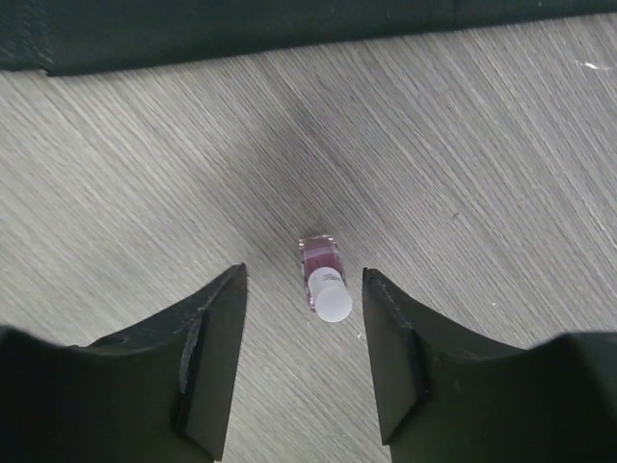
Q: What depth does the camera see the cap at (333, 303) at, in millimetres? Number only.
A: 153
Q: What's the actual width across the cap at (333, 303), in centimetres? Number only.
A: 1.5
